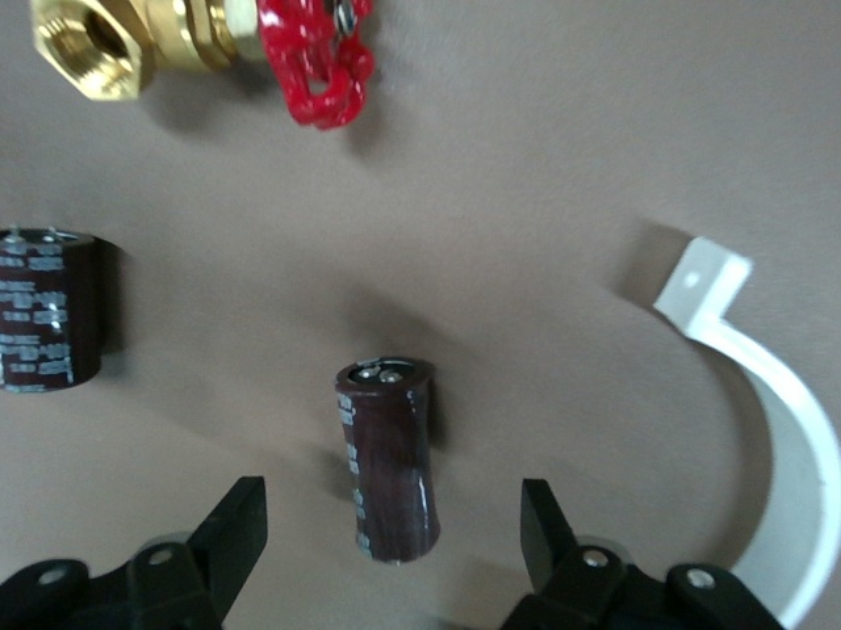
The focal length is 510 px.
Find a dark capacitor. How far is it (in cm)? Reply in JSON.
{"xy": [386, 461], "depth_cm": 15.6}
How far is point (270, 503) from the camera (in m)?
0.19
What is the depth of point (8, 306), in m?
0.15
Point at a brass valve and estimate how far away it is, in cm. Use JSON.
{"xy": [196, 40], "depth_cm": 12.1}
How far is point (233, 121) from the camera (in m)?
0.15
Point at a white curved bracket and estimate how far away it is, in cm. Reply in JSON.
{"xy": [775, 394], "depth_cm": 14.9}
